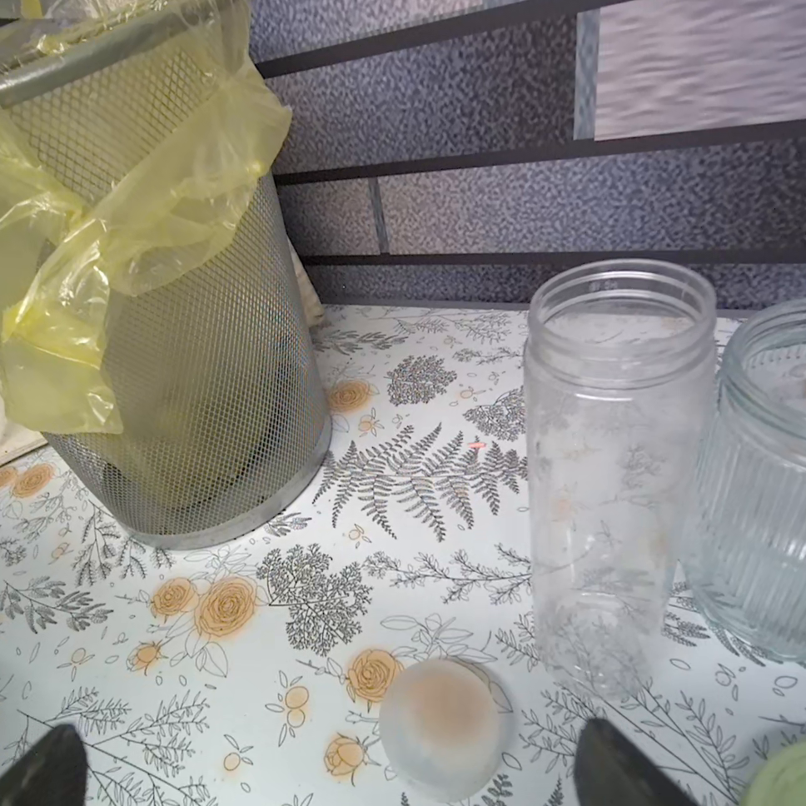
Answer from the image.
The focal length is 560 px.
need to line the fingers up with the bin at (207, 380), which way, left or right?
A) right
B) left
B)
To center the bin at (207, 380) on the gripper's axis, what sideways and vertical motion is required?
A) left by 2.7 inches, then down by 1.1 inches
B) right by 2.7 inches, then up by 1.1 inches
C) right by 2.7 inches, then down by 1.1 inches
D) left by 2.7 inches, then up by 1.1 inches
A)
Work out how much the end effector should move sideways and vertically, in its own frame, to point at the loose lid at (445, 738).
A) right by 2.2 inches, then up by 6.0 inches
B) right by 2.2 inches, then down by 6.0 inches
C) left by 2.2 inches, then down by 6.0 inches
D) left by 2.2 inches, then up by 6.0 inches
B)
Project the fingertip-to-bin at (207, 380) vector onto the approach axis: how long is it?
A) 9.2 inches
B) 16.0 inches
A)
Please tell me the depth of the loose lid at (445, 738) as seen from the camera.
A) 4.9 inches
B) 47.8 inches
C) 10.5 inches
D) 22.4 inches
C)
